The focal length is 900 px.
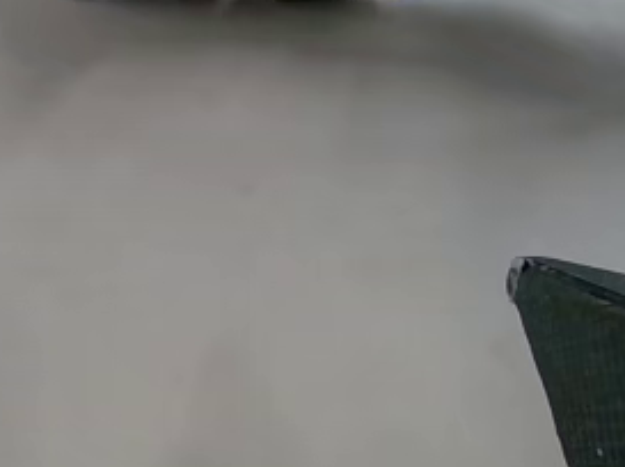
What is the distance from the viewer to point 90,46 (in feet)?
1.048

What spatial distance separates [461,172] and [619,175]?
0.148ft

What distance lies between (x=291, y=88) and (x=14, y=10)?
124 millimetres

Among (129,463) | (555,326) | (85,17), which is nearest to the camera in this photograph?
(555,326)

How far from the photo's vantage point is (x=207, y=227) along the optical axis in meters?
0.230

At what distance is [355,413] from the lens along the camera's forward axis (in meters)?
0.181

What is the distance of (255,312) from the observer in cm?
20.3

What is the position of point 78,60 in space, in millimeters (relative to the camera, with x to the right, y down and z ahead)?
(-82, -61, 307)

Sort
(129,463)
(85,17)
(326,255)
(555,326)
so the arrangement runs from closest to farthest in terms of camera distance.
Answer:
(555,326) → (129,463) → (326,255) → (85,17)

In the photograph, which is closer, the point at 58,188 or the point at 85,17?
the point at 58,188

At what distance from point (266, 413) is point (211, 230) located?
65 mm

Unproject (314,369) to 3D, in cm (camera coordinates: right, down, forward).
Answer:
(0.0, 2.8, 18.9)

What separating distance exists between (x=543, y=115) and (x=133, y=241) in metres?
0.145

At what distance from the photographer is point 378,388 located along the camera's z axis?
0.187 meters

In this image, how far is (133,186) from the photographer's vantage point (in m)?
0.243

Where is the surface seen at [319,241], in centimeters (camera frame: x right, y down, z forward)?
(0.1, 0.2, 22.9)

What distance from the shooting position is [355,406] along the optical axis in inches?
7.16

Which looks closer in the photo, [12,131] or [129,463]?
[129,463]

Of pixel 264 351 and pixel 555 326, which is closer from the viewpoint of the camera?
pixel 555 326

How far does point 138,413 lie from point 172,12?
0.216m

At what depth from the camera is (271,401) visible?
0.180 meters

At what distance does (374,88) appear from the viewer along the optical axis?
1.006ft

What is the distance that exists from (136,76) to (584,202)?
0.145 meters
